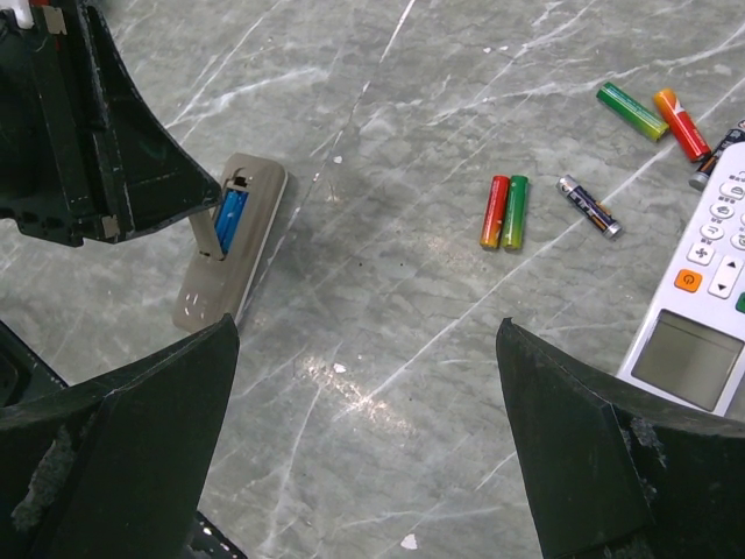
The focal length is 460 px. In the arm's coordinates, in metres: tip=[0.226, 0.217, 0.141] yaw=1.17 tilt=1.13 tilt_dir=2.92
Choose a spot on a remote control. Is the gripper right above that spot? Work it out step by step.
Remote control: pixel (687, 358)
Going straight down, the gripper lands at: (453, 354)
Offset right in the picture ≈ 0.115 m
Offset up in the picture ≈ -0.005 m
Picture right, in the arm's axes = (cos(yaw), sin(yaw)) = (cos(1.17), sin(1.17)) = (0.390, 0.921)
Picture up, in the arm's axes = (-sin(yaw), cos(yaw)) = (-0.921, 0.390)
Move = offset right * picture right + offset up * picture up = 0.115 * (0.390, 0.921) + (-0.005) * (-0.921, 0.390) = (0.049, 0.104) m
Target = tip + move = (0.226, 0.217) + (0.049, 0.104) = (0.275, 0.321) m
Length of the move = sqrt(0.049^2 + 0.104^2) = 0.115 m
Lined up (within 0.02 m)? 0.115 >= 0.02, so no
